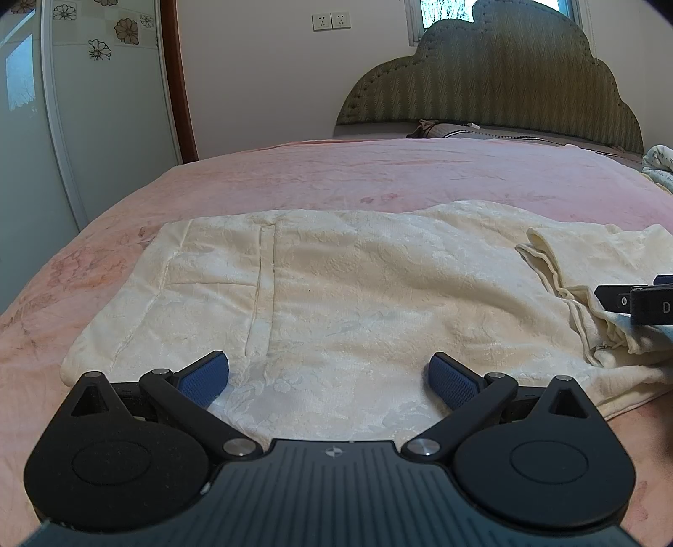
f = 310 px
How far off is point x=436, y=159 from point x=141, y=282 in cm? 48.3
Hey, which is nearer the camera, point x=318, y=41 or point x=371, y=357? point x=371, y=357
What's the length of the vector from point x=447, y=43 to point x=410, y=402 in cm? 154.3
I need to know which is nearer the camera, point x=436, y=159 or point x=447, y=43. point x=436, y=159
